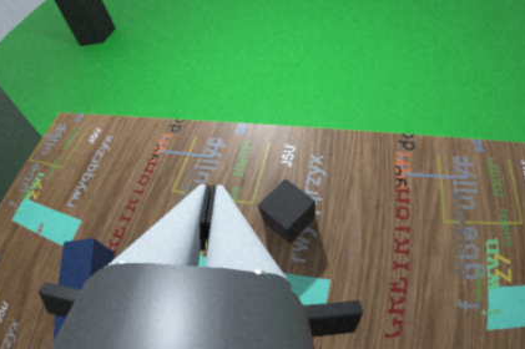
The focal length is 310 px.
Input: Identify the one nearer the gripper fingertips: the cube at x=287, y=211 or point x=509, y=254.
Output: cube at x=287, y=211
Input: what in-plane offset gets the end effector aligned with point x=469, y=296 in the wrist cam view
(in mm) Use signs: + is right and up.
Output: 225, -126
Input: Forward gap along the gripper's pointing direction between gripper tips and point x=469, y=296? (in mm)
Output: 15
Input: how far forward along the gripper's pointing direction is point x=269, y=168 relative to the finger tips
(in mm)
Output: 187
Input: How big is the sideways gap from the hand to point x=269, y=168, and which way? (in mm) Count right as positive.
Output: 50
